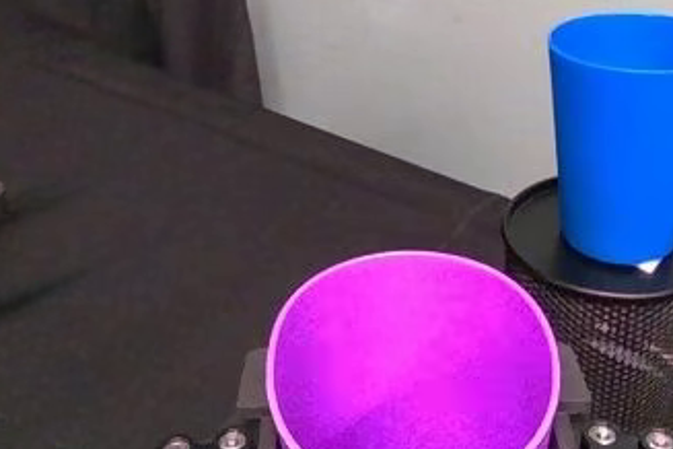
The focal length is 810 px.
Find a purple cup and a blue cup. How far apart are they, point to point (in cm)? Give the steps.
Purple cup: pixel (414, 361), depth ≈ 17.1 cm
Blue cup: pixel (636, 75), depth ≈ 26.1 cm
Difference in the image plane ≈ 10.2 cm
Depth difference = 26.1 - 17.1 = 9.0 cm
Straight-line distance = √(difference in the image plane² + depth difference²) = √(10.2² + 9.0²) = 13.6 cm
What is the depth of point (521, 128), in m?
0.844
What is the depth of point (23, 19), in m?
0.868
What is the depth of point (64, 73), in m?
0.752
